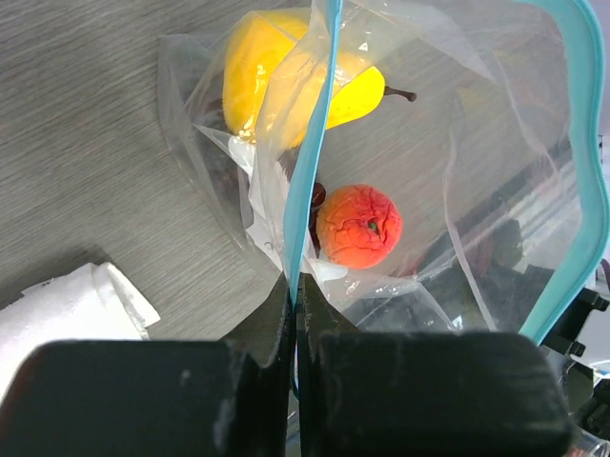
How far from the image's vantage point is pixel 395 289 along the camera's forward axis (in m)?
0.41

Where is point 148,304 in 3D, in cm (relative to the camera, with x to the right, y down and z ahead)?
(-12.3, 5.7, 29.0)

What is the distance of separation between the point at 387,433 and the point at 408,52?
14.75 inches

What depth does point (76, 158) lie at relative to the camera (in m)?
0.24

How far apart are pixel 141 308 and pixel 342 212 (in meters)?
0.17

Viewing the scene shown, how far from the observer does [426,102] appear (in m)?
0.37

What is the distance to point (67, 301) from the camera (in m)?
0.23

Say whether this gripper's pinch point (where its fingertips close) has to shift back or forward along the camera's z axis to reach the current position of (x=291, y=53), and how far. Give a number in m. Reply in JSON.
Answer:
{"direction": "forward", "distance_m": 0.028}

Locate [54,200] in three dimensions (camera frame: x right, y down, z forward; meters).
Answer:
(-0.167, -0.020, 0.246)

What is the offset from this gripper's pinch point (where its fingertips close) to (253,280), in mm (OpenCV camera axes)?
(-44, 26, 186)

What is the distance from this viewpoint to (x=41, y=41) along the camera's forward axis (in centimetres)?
22.1

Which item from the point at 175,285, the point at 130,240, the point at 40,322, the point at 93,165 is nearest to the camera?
the point at 40,322

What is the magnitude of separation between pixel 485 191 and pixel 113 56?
40.3cm

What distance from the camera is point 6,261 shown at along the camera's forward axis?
242 mm

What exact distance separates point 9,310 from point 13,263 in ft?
0.11

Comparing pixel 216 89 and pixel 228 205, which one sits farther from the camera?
pixel 228 205

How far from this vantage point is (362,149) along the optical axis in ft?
1.16

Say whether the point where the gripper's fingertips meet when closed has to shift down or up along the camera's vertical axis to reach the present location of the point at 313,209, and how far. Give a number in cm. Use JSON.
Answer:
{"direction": "up", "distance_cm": 3.4}

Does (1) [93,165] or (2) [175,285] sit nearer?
(1) [93,165]

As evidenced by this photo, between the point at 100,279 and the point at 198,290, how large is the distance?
0.289 feet

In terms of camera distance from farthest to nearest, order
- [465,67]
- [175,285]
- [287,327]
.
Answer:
[465,67] → [175,285] → [287,327]

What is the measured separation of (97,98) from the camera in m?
0.24

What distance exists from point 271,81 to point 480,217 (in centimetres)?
35.9

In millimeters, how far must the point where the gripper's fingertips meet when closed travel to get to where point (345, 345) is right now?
115

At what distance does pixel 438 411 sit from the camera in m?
0.03

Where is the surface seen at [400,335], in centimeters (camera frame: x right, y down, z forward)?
(0.9, 1.0, 3.4)

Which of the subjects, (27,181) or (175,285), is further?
(175,285)
